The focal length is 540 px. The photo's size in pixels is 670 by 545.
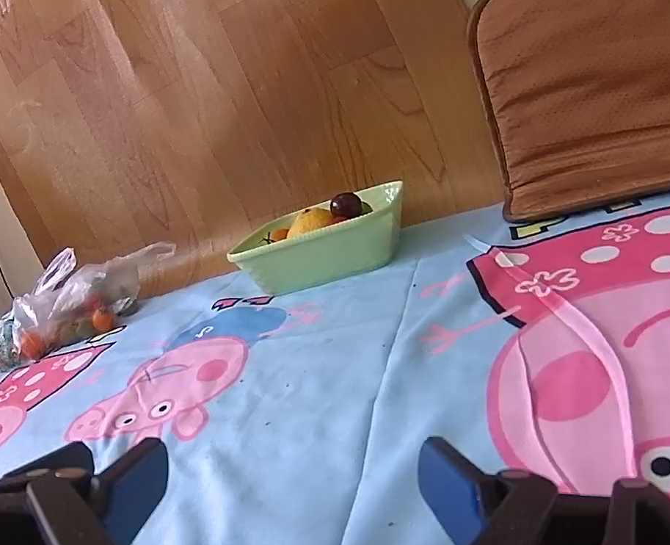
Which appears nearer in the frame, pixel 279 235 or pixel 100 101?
pixel 279 235

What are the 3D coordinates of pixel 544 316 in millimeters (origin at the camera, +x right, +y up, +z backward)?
(120, -23, -296)

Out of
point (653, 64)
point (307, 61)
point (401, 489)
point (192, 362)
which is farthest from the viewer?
point (307, 61)

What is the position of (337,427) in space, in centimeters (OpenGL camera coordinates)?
(0.2, -7.9, -27.4)

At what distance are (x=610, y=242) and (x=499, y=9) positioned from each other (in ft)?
0.968

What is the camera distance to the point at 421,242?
51.2 cm

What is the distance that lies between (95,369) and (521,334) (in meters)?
0.402

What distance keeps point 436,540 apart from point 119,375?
0.360 m

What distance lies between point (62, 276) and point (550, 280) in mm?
591

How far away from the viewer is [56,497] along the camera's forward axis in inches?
2.86

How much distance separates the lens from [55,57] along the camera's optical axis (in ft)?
2.124

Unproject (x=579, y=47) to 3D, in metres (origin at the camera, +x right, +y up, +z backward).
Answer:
(0.255, 0.235, -0.493)

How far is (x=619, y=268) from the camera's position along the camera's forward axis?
31.1cm

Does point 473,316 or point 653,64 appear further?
point 653,64

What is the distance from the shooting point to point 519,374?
256 mm

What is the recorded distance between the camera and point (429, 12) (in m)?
0.527

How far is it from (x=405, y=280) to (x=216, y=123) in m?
0.347

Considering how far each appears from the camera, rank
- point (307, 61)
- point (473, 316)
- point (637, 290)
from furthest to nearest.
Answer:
point (307, 61)
point (473, 316)
point (637, 290)

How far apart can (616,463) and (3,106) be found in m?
0.863

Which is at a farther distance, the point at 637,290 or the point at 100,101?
the point at 100,101

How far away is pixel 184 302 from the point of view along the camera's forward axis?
60.2cm

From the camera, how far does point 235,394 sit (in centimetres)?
34.9

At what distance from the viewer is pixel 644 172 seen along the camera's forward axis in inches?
17.20
